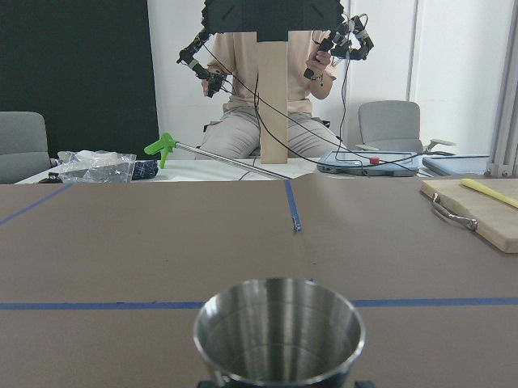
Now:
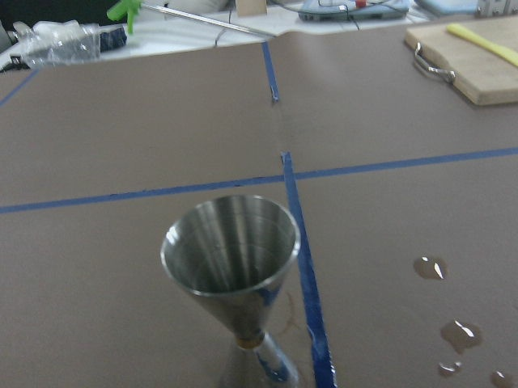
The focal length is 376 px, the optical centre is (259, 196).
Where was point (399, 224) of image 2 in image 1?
[440, 368]
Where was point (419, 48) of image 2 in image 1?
[437, 197]
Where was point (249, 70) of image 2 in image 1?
[272, 202]
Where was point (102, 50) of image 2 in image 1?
[133, 178]
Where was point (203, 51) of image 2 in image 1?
[229, 182]
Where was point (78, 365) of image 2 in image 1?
out of view
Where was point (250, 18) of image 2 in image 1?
[272, 165]
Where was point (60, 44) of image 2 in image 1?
[97, 166]
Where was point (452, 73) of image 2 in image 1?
[474, 220]
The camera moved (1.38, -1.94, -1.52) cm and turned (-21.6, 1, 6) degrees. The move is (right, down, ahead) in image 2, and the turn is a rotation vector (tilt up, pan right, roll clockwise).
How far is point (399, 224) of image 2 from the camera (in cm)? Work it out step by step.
Same point in image 1: (440, 368)
Lens distortion: small
Without the rotation = (440, 368) rotated by (21.6, -1, -6) degrees = (426, 198)
Parallax in x = 426 - 399 = 27 px
Pixels from centre = 426 - 259 = 167 px
Depth = (focal length · move right - pixels from centre · move ahead) / parallax = (376 · 1.38 - 167 · (-1.52)) / 27 = (518.88 - (-253.84)) / 27 = 772.72 / 27 = 28.6 cm
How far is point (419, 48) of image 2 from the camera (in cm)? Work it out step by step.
Same point in image 1: (437, 197)
Lens distortion: small
Without the rotation = (437, 197) rotated by (21.6, -1, -6) degrees = (435, 29)
Parallax in y = 29 - 48 = -19 px
Pixels from centre = 29 - 196 = -167 px
Depth = (focal length · move down - pixels from centre · move ahead) / parallax = (376 · (-1.94) - (-167) · (-1.52)) / (-19) = (-729.44 - 253.84) / (-19) = -983.28 / (-19) = 51.8 cm
